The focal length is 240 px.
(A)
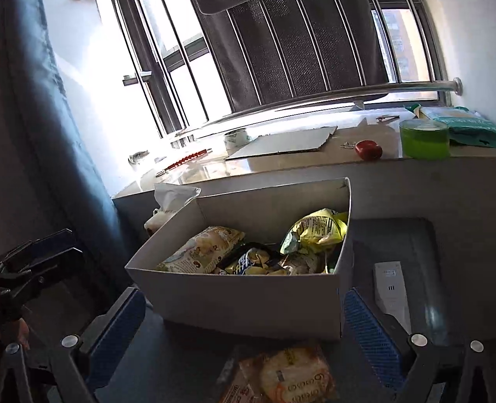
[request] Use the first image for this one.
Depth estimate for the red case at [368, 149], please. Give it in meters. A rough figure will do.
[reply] 0.37
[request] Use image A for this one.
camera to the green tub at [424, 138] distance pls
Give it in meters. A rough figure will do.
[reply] 0.31
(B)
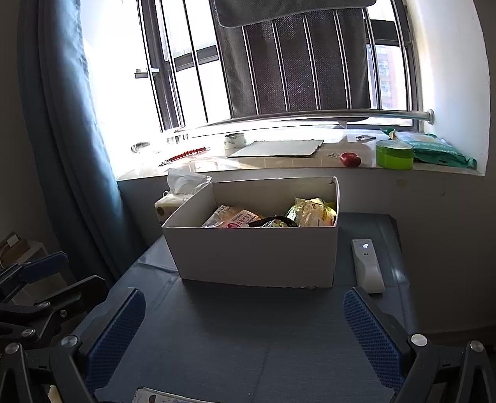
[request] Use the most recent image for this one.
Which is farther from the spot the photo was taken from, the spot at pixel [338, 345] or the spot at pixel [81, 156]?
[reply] spot at pixel [81, 156]
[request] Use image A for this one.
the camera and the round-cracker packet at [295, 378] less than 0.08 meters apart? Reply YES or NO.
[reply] NO
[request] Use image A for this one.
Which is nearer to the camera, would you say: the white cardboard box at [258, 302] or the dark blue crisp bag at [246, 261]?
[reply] white cardboard box
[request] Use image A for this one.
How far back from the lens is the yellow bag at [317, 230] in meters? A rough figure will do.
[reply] 0.31
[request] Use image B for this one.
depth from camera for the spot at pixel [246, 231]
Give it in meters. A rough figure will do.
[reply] 0.35
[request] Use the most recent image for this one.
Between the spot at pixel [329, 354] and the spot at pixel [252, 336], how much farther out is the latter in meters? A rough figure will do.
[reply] 0.05
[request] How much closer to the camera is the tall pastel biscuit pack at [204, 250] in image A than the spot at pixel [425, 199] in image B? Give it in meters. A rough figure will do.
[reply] 0.12
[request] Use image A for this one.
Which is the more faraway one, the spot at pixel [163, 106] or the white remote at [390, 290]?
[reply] spot at pixel [163, 106]
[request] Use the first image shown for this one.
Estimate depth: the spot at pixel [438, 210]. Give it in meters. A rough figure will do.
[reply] 0.35
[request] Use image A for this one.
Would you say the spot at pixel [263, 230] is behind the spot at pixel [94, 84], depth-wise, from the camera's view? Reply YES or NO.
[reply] NO
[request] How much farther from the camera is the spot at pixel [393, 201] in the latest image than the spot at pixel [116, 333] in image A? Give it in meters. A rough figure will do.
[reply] 0.45
